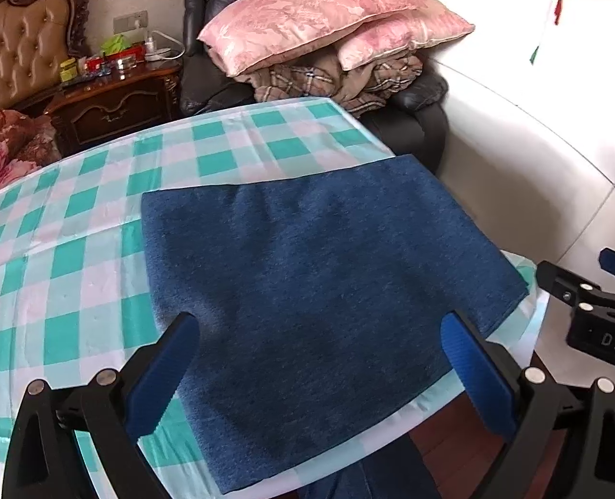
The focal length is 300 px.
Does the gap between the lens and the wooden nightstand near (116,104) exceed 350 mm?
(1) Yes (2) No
(1)
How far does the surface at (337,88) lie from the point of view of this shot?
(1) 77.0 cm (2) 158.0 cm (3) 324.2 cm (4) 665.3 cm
(1)
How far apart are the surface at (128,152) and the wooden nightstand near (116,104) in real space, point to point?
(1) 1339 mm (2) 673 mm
(2)
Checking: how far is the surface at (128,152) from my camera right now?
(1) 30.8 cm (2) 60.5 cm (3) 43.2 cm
(3)
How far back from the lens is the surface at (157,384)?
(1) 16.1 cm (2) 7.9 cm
(2)
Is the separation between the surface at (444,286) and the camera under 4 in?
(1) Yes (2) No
(2)
